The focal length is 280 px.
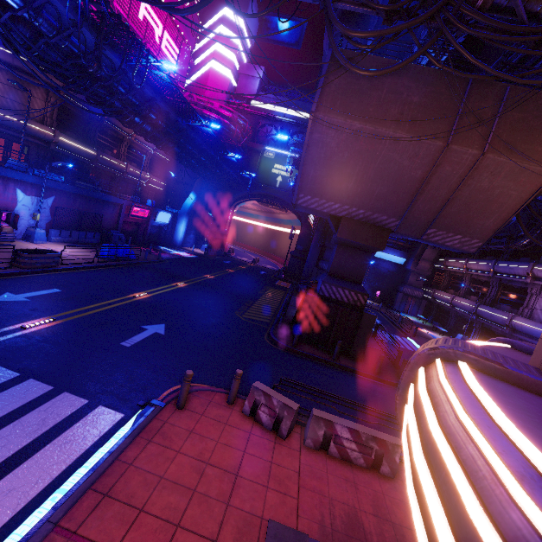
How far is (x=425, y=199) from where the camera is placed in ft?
43.9

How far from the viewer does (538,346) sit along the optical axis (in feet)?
7.68

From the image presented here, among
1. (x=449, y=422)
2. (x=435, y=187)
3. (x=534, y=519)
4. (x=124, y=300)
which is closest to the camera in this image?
(x=534, y=519)

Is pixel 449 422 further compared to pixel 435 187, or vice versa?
pixel 435 187

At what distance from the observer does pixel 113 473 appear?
209 inches

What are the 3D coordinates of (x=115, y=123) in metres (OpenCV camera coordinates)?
(-17.76, -16.86, 31.56)

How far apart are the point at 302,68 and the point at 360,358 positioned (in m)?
54.7

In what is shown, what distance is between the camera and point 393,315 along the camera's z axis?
35448 mm

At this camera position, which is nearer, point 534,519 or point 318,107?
point 534,519

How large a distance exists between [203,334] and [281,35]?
59.9 m

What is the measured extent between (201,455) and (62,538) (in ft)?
8.77

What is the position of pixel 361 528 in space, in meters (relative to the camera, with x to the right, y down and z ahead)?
(1.86, 5.29, 5.67)

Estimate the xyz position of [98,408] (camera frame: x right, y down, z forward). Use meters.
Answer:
(-4.40, 3.49, 7.01)

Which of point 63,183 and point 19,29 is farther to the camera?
point 63,183

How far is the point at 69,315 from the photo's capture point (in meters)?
11.4

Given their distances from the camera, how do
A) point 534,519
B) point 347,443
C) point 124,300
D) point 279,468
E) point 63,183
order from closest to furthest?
point 534,519, point 279,468, point 347,443, point 124,300, point 63,183

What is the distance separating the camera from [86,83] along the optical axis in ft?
53.4

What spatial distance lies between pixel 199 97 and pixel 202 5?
33.8m

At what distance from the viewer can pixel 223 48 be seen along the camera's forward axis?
142 feet

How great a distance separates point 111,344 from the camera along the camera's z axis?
399 inches

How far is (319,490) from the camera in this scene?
20.6ft

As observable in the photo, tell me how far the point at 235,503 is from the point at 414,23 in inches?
547

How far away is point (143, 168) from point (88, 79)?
983 inches
